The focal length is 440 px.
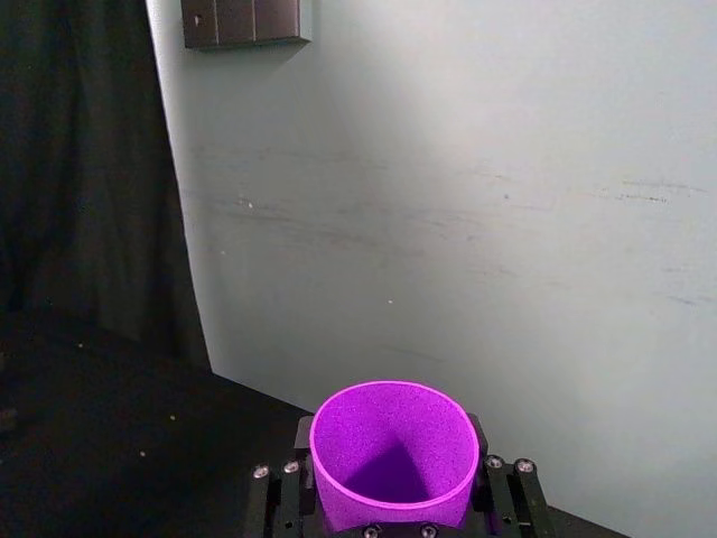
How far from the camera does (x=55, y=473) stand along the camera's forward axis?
445mm

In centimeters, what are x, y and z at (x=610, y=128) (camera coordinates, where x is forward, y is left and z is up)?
(56.9, -32.8, 18.4)

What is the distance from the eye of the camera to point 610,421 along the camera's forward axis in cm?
66.6

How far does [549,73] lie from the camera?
585mm

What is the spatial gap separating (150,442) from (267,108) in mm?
595

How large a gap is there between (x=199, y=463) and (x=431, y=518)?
1.365 feet

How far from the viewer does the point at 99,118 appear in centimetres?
83.5

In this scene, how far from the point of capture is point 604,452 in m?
0.683

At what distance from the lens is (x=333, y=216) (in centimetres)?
80.6

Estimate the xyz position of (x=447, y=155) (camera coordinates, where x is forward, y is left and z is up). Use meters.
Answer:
(0.678, -0.138, 0.176)

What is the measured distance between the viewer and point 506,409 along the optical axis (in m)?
0.743

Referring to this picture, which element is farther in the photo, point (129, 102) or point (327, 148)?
point (129, 102)

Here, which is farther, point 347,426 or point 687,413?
point 687,413

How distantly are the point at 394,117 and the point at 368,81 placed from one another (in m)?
0.075

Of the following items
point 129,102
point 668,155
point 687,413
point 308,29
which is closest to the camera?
point 668,155

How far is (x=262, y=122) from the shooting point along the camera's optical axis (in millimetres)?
830

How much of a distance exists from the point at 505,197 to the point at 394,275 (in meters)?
0.229
